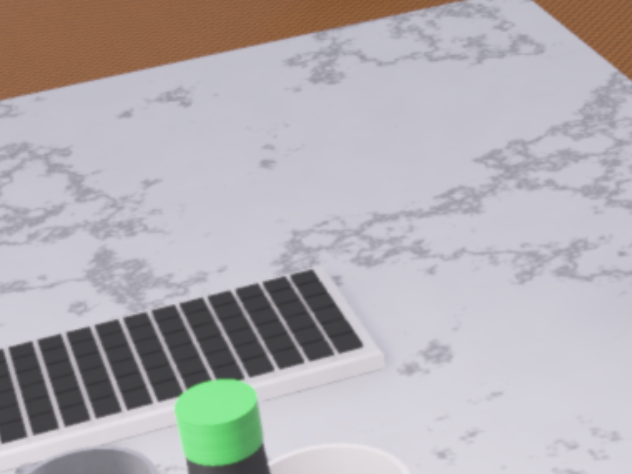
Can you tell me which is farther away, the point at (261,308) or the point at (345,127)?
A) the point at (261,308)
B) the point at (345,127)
B
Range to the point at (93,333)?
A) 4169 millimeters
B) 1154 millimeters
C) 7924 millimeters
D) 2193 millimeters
B
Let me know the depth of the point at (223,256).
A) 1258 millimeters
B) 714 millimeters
A
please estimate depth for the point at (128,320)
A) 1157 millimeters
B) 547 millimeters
A
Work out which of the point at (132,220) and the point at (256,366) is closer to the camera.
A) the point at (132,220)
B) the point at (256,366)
B
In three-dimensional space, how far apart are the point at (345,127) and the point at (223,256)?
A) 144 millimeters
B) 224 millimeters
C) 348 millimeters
B
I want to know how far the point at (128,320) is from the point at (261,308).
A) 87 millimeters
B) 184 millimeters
A
